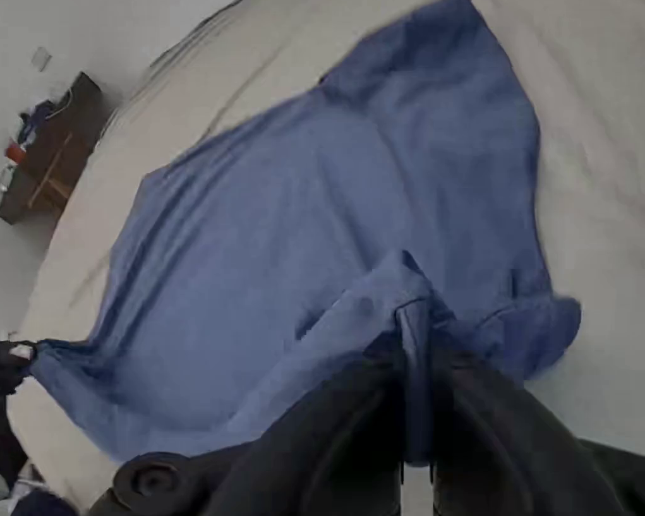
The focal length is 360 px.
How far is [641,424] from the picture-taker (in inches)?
5.44

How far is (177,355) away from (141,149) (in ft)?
1.989

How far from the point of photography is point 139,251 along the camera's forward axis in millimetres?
534

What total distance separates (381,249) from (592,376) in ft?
0.598

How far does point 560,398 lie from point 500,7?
431mm

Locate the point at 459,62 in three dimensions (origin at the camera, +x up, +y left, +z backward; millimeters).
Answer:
(199, -135, -309)

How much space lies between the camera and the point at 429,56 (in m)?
0.326

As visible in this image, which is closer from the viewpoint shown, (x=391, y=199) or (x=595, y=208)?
(x=595, y=208)

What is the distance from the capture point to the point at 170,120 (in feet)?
2.485

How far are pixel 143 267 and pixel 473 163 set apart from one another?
0.480 meters

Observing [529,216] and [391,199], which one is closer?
[529,216]

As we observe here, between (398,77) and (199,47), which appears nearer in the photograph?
(398,77)

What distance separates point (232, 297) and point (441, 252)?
0.222 meters

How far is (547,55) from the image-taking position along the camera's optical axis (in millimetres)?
261

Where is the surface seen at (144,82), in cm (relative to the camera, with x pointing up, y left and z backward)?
(65.7, 76.8, -126.0)

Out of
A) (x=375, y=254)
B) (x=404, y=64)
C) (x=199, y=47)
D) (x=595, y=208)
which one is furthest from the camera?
(x=199, y=47)

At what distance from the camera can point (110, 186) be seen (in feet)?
2.702

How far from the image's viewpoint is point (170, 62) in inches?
44.85

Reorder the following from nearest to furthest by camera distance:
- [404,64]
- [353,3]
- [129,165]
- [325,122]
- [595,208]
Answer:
[595,208] → [404,64] → [325,122] → [353,3] → [129,165]

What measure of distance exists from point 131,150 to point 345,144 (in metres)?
0.739

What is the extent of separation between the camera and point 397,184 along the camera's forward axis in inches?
12.04

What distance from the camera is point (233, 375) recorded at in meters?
0.328

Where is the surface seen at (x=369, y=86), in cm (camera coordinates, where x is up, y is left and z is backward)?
(18.9, -4.7, -36.3)
